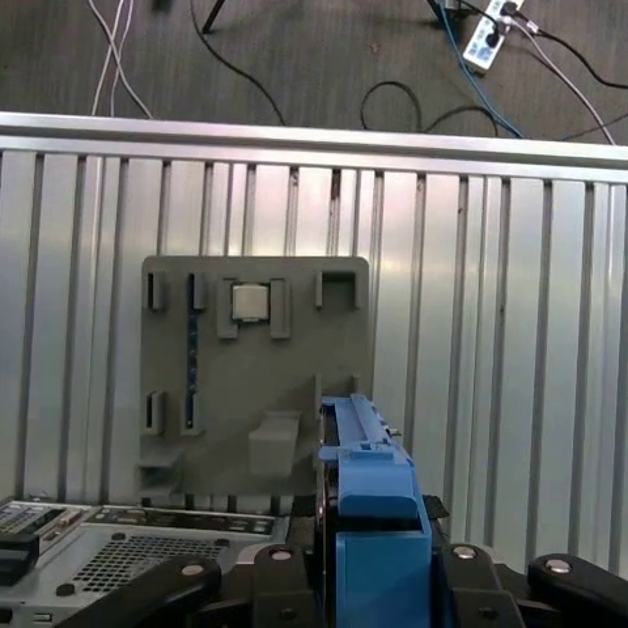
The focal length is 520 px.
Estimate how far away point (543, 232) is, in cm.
48.9
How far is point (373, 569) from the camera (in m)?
0.117
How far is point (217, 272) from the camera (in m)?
0.474
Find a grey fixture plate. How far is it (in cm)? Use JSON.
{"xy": [255, 368], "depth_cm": 47.3}
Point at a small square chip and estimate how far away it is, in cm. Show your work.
Location: (253, 301)
Edges: (250, 283), (250, 322)
Span in the image = 322 - 283 = 39 px
Physical span ~ 3.5 cm
Depth = focal length * physical span / span in the image = 520 * 3.5 / 39 = 46.7 cm
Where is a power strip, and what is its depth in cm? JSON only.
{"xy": [486, 33], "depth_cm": 132.2}
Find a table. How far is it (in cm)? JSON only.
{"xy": [540, 329], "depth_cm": 48.5}
